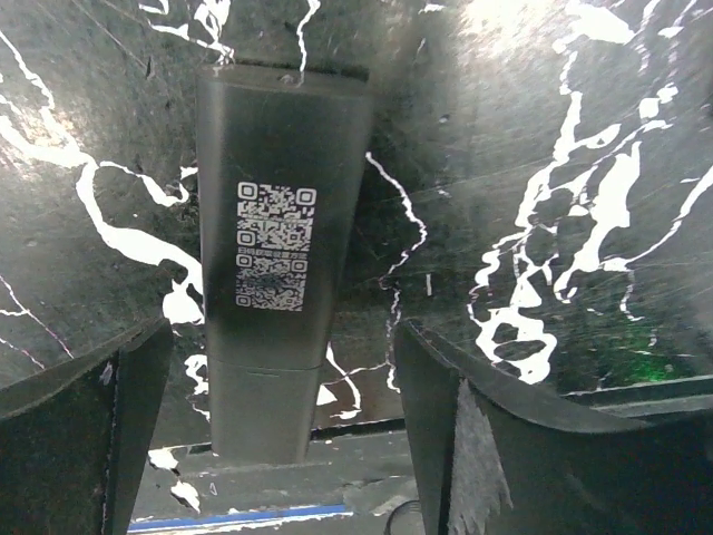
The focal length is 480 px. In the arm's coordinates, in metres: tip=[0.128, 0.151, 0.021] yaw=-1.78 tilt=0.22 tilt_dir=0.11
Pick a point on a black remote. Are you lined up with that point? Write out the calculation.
Black remote: pixel (284, 256)
Going straight down, the gripper lands at: (280, 329)
Offset right in the image ≈ 0.003 m
Offset up in the image ≈ 0.030 m
Image right, in the arm's axes = (cos(yaw), sin(yaw)) = (cos(-1.78), sin(-1.78)) = (-0.208, -0.978)
Image up, in the arm's axes = (-sin(yaw), cos(yaw)) = (0.978, -0.208)
Move = offset right × image right + offset up × image up = 0.003 × (-0.208, -0.978) + 0.030 × (0.978, -0.208) = (0.029, -0.009) m
New position = tip + move = (0.128, 0.151) + (0.029, -0.009) = (0.157, 0.142) m
Length of the move = √(0.029² + (-0.009)²) = 0.030 m
Lined up (within 0.02 m)? 0.030 ≥ 0.02, so no
